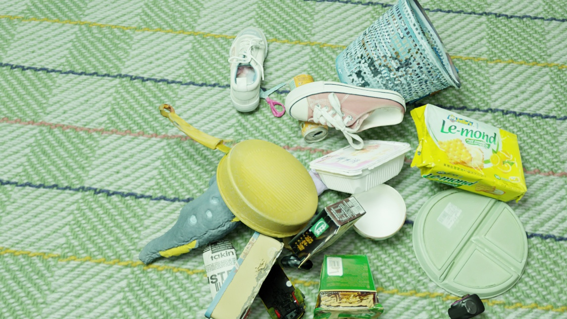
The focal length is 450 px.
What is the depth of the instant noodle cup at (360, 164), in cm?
89.4
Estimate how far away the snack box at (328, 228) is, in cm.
81.5
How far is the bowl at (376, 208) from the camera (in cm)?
89.5
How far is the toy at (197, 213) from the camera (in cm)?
88.4
